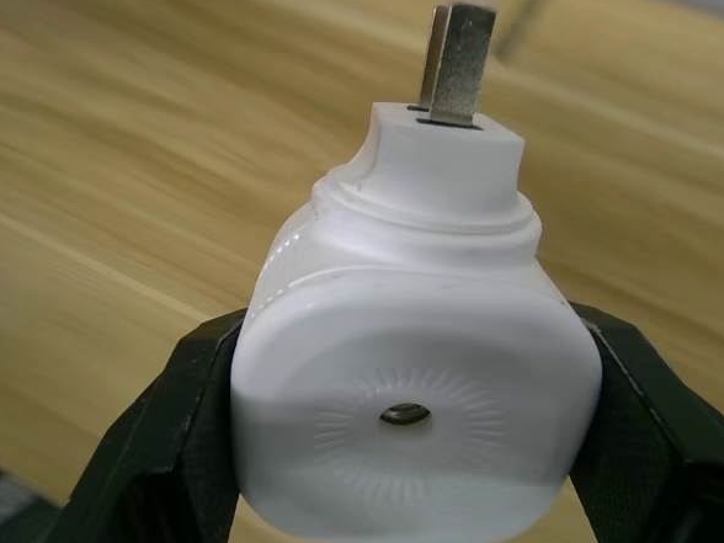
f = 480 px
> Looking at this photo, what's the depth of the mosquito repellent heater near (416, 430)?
approximately 7.4 cm
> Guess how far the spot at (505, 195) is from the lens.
approximately 7.0 cm
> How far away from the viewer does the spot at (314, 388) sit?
approximately 6.8 cm
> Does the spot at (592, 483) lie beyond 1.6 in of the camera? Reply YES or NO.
YES
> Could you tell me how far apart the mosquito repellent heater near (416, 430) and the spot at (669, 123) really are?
approximately 17.9 cm
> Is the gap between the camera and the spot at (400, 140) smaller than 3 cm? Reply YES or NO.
NO
